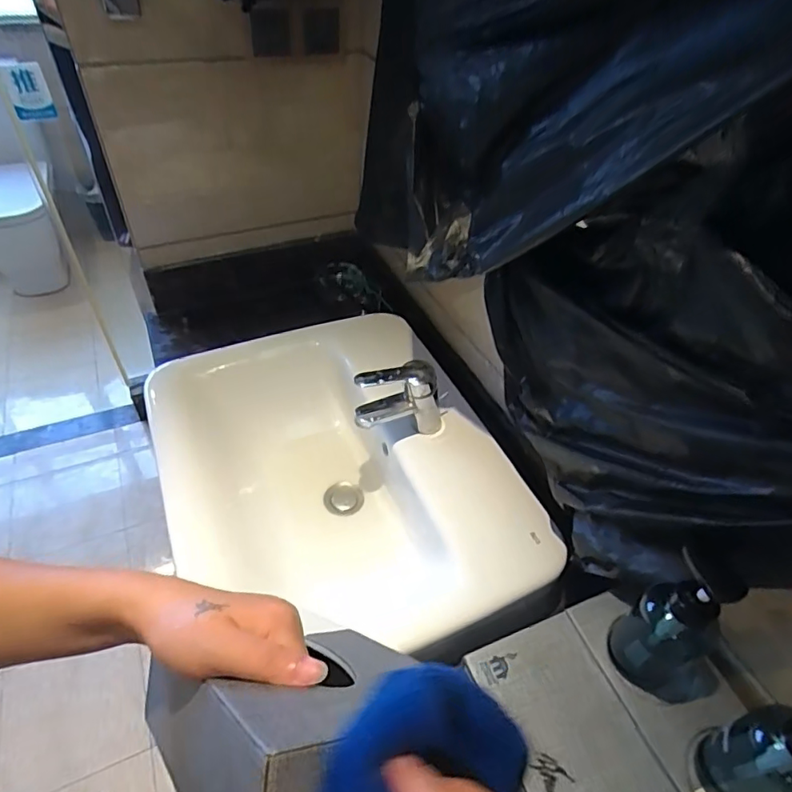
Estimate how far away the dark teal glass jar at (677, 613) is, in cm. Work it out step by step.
Edges: (707, 550), (638, 688)
Real size ≈ 13.8 cm
Size in the image = √((707 − 638)² + (688 − 550)²) = 154 px
Focal length ≈ 520 px
Depth = focal length × real size ÷ size in the image = 520 × 13.8 ÷ 154 = 46.6 cm
